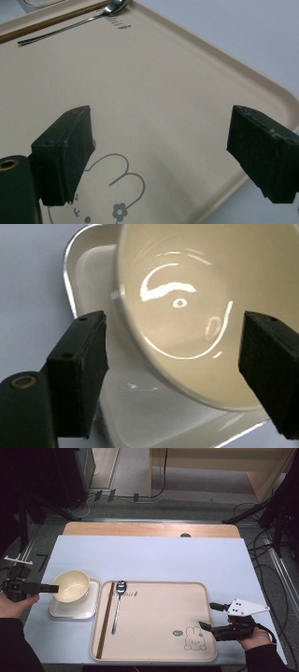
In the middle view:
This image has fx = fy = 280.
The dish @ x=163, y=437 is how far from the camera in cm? ~17.7 centimeters
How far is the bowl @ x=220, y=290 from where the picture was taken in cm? ~19.5 centimeters
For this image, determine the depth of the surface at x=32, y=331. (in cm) ~15.9 centimeters
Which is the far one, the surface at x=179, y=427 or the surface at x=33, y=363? the surface at x=179, y=427
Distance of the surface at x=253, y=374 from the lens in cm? ~9.6 centimeters
